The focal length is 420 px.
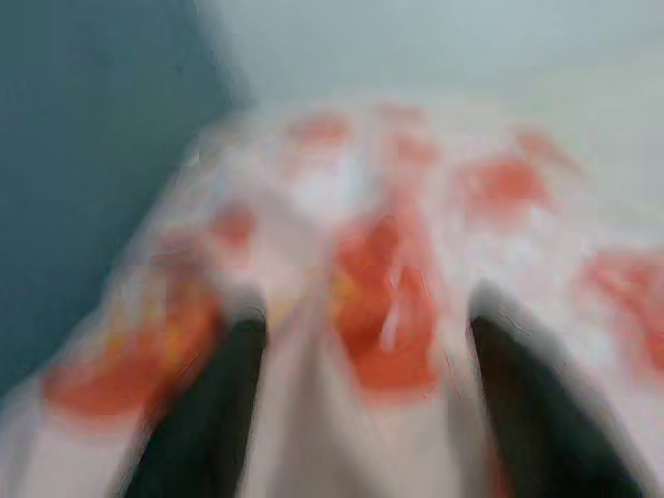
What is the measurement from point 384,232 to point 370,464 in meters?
0.09

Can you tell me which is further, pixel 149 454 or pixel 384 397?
pixel 384 397

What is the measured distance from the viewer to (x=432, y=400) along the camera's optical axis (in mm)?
111

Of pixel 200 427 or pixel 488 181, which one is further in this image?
pixel 488 181

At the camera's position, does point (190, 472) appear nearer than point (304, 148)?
Yes

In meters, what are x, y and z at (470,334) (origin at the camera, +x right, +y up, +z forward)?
(0.033, -0.021, 0.102)

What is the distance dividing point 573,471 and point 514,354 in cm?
2.3

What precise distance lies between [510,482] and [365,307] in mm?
65

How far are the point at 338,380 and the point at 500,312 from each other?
0.150ft

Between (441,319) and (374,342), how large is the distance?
2.2cm

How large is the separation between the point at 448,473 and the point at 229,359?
64 millimetres

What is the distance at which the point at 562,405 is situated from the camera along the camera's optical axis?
72 mm

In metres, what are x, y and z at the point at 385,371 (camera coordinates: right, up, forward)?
(0.014, -0.034, 0.117)

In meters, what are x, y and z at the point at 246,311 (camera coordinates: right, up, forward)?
(-0.021, -0.015, 0.100)

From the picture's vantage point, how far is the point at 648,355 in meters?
0.13

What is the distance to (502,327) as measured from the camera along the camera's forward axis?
91 millimetres

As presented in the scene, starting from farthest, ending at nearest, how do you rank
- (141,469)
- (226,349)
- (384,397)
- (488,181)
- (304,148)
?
(304,148) > (488,181) > (384,397) > (226,349) > (141,469)

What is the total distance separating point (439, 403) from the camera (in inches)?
4.34

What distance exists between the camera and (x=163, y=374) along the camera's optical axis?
0.12 metres

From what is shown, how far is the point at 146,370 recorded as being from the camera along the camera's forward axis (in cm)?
12.6

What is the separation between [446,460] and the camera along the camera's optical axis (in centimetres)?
10.5

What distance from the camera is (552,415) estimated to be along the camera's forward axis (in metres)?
0.07

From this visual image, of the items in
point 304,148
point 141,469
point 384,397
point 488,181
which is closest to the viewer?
point 141,469
